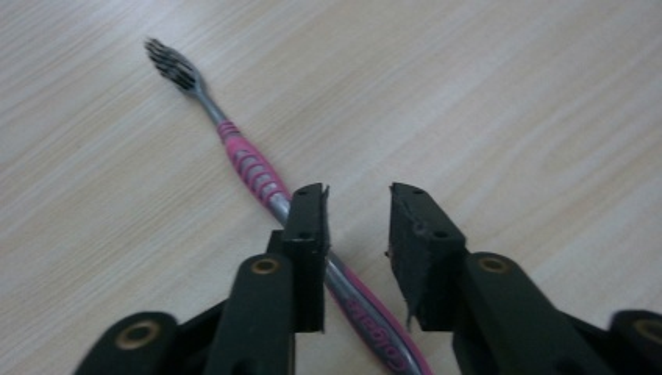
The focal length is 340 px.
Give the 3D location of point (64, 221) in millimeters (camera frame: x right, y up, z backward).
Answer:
(-120, -15, -152)

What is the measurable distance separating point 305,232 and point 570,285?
0.100 m

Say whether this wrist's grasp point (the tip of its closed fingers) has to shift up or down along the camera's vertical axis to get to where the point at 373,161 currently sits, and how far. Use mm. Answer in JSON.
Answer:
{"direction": "up", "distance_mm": 18}

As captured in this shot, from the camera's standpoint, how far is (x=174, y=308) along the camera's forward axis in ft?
0.434

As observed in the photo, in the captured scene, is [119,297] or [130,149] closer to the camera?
[119,297]

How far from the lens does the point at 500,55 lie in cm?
14.9

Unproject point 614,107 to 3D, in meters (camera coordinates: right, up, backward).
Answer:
(0.113, 0.032, -0.134)

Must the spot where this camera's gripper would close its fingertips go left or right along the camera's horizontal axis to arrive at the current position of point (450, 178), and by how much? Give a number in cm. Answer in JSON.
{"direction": "right", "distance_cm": 3.8}

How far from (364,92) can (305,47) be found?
40mm

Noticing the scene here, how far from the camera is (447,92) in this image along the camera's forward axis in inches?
5.77

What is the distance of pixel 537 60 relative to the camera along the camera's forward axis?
0.146 metres

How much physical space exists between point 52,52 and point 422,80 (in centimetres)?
20.2

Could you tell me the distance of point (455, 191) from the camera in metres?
0.132

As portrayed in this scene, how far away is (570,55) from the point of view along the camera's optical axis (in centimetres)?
14.4

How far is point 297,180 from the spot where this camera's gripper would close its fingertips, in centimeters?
3.9

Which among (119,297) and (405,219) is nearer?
(405,219)

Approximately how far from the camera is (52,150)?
166mm

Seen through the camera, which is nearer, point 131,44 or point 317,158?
point 317,158

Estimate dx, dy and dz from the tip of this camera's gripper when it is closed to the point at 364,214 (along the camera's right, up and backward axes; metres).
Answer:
(0.004, -0.003, -0.021)

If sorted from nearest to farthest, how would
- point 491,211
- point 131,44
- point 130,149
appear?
point 491,211, point 130,149, point 131,44

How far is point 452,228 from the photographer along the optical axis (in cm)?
7.6

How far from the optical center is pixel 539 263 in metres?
0.120

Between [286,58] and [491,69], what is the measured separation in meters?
0.094

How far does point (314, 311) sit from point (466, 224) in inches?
2.98

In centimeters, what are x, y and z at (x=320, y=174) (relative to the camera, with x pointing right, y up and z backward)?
(-0.4, 0.6, -14.2)

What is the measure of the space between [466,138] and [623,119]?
2.38 inches

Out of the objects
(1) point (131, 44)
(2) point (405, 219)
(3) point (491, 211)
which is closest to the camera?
(2) point (405, 219)
